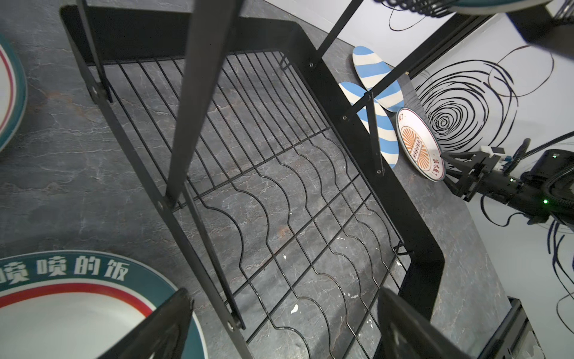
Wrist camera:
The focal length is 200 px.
<question>Estimate the sideways and vertical offset of the teal-and-red-rimmed plate at (76, 298) from the gripper's line of sight. A rough figure will do. Reply in plain English.</question>
<answer>The sideways and vertical offset from the gripper's axis to the teal-and-red-rimmed plate at (76, 298) is 15 cm left and 5 cm down.</answer>
<question>fingertips to the dish rack at (294, 199), forward component along the approach axis only? A rough figure will do. Reply in plain English.</question>
<answer>Looking down the gripper's axis, the fingertips are behind the dish rack at (294, 199) by 17 cm.</answer>
<question>What's the lateral misalignment of the dish rack at (294, 199) relative to the jaws? A rough figure will do. Reply in plain English.</question>
<answer>The left-right offset of the dish rack at (294, 199) with respect to the end effector is 1 cm right.</answer>
<question>What's the forward offset of the teal-and-red-rimmed plate at (76, 298) from the fingertips along the tool axis? A rough figure will do. Reply in plain English.</question>
<answer>For the fingertips to be even with the teal-and-red-rimmed plate at (76, 298), the arm must advance 3 cm.</answer>
